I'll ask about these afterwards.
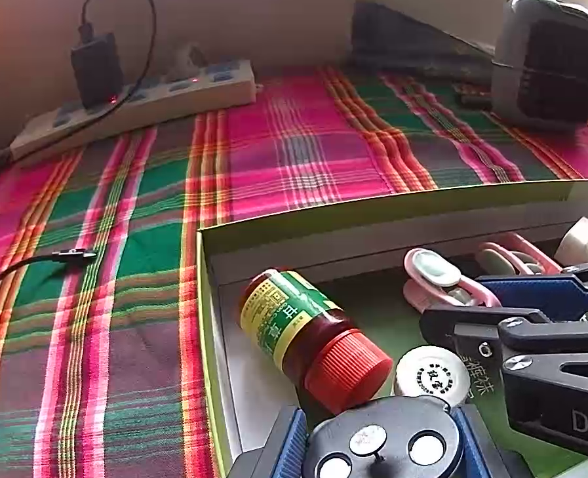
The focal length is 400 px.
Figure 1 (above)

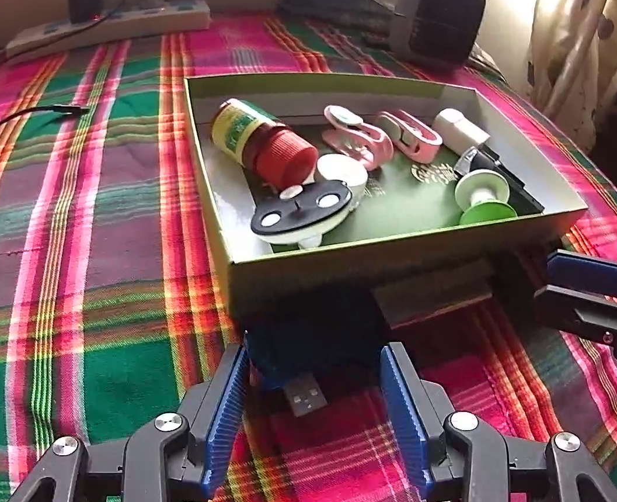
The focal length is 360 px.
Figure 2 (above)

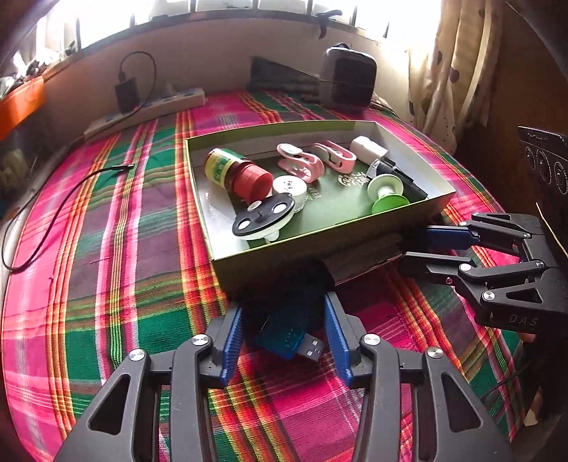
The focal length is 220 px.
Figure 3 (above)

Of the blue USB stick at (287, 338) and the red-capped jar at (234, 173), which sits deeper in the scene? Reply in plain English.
Between the blue USB stick at (287, 338) and the red-capped jar at (234, 173), the object deeper in the scene is the red-capped jar.
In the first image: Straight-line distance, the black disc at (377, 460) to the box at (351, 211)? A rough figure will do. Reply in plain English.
In the real scene, the black disc at (377, 460) and the box at (351, 211) are separated by 0.11m, point to point.
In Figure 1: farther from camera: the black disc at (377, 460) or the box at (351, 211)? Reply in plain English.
Of the black disc at (377, 460) and the box at (351, 211), the one sitting further away is the box.
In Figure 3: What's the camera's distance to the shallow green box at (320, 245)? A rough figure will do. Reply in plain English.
The camera sees the shallow green box at (320, 245) at a depth of 0.13m.
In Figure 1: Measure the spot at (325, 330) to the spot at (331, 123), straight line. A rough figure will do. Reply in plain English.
As the crow flies, the spot at (325, 330) to the spot at (331, 123) is 0.23m.
